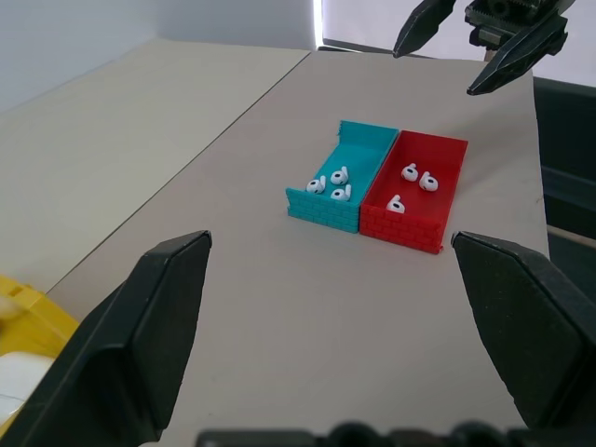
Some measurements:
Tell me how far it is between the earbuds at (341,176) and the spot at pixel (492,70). roughly 159 millimetres
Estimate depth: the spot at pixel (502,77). roughly 251 millimetres
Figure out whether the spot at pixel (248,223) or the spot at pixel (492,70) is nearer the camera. the spot at pixel (492,70)
